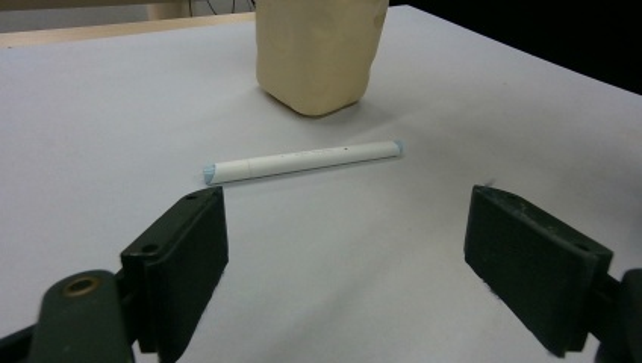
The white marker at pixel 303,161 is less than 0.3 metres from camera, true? yes
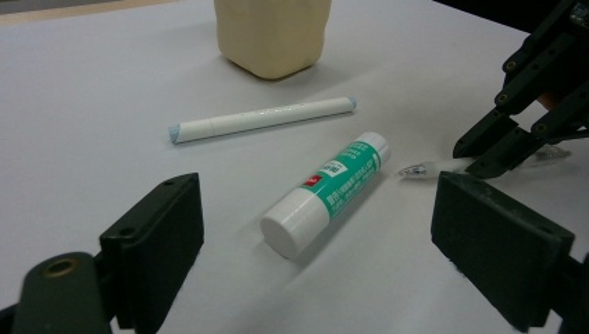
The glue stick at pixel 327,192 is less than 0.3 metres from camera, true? yes
